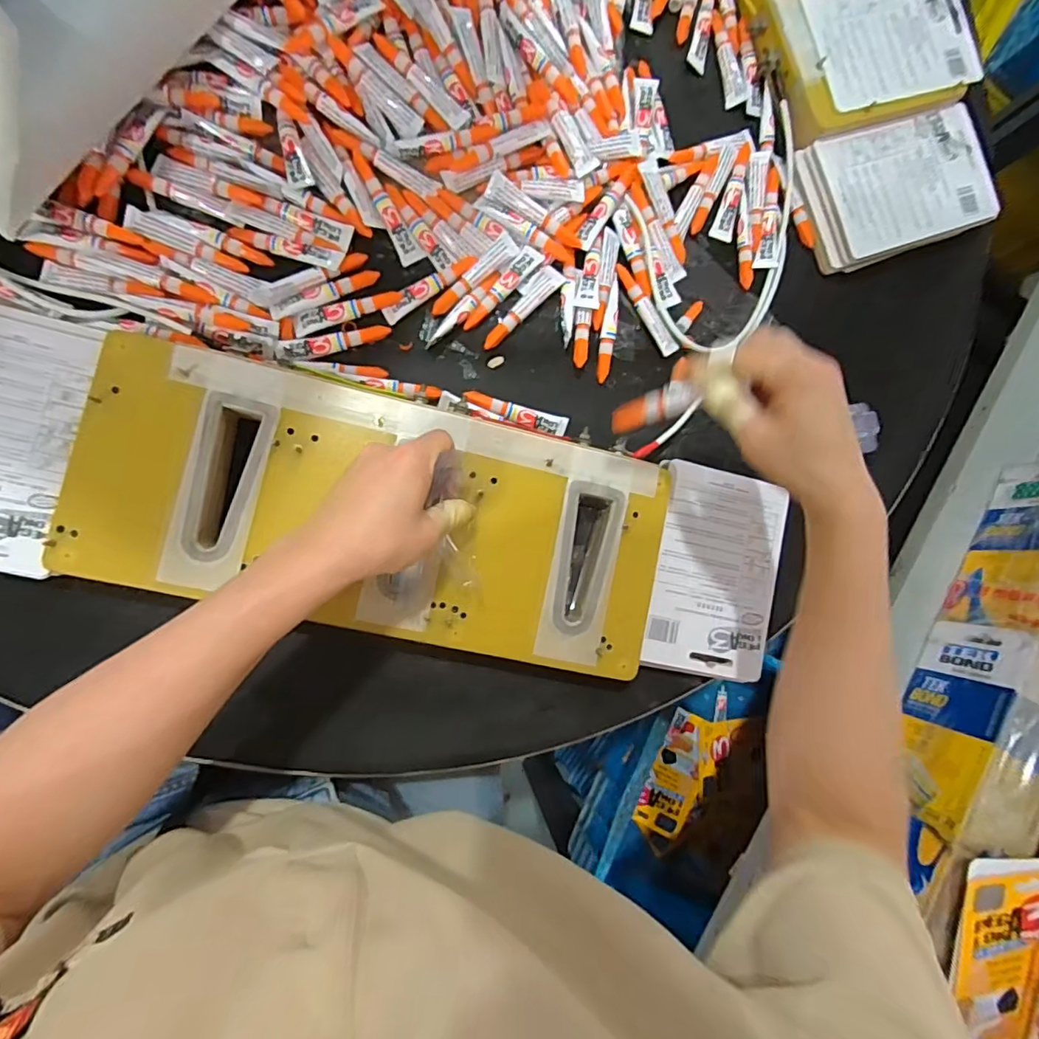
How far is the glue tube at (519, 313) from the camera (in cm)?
43.3
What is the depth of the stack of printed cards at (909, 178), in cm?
48.5
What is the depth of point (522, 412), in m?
0.418
